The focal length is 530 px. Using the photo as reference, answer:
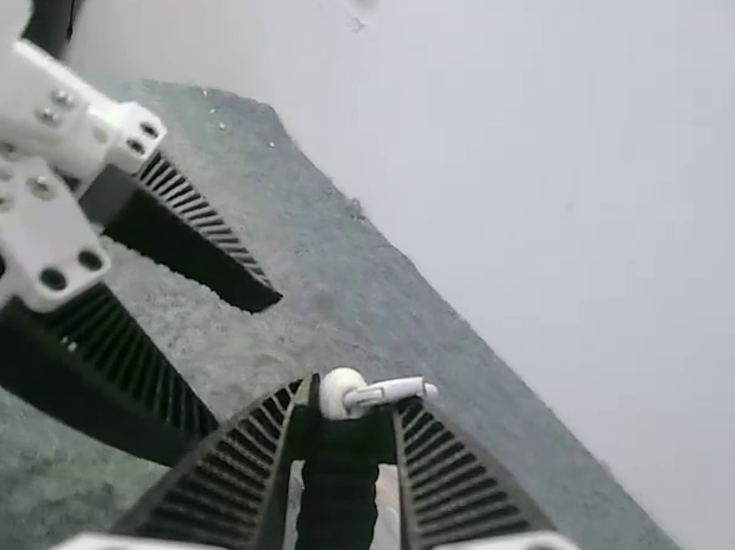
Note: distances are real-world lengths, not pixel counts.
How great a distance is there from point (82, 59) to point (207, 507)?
1.30m

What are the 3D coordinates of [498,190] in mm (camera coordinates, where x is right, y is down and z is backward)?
(140, -90, -569)

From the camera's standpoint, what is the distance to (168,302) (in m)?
0.39

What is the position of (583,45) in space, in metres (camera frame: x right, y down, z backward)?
(0.202, -0.215, -0.501)

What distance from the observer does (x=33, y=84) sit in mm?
123

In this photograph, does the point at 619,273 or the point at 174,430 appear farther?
the point at 619,273

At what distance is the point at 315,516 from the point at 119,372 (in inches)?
2.11

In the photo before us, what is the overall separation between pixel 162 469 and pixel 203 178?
317 mm

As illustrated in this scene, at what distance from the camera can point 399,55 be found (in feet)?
2.08

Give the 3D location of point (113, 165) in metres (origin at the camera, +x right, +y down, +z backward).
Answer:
(-0.070, -0.030, -0.150)

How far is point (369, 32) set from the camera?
65.7 centimetres

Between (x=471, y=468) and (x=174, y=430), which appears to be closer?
(x=471, y=468)

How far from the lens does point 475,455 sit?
0.10 m

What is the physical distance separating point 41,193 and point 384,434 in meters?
0.09

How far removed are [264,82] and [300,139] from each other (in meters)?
0.12

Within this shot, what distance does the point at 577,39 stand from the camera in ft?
1.65

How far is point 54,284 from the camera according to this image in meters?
0.11

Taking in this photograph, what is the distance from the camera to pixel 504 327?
566mm

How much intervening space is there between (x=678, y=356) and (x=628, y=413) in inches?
2.80

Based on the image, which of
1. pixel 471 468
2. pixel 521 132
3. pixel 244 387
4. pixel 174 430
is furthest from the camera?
pixel 521 132

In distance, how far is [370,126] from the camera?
67.3 cm

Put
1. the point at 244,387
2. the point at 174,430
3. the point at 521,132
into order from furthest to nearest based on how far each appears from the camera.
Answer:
the point at 521,132 > the point at 244,387 > the point at 174,430

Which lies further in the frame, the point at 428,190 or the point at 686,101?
the point at 428,190
